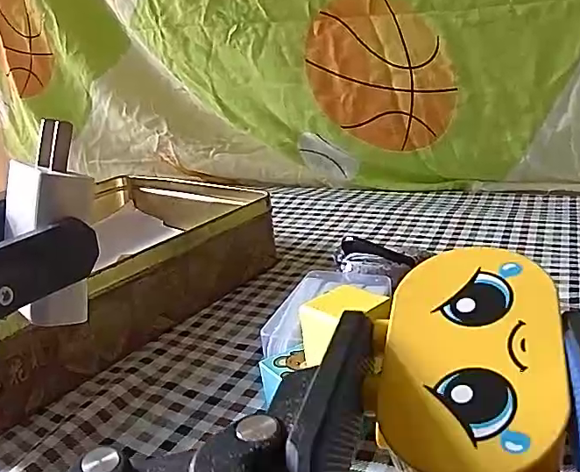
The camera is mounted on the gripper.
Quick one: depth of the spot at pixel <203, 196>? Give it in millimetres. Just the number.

461

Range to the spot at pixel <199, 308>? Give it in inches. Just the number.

13.6

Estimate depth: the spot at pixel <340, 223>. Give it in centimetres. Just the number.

48.9

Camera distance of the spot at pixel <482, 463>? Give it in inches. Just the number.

3.3

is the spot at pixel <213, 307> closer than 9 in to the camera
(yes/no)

no

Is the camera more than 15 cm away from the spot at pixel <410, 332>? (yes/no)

no

